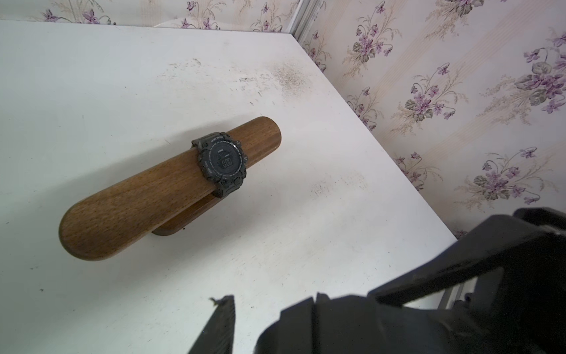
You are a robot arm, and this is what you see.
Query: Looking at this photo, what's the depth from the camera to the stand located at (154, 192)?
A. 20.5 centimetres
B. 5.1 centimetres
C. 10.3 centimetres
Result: A
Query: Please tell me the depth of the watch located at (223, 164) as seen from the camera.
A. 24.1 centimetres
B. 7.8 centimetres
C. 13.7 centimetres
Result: A
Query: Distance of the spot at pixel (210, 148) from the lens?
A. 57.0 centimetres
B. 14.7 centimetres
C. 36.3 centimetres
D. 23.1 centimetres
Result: D
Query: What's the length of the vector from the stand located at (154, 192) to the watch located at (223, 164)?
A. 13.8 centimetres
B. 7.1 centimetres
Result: B
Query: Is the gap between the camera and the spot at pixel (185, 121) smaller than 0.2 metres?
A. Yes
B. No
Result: B
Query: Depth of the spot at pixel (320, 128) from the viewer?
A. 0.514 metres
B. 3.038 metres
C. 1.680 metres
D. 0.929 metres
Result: A
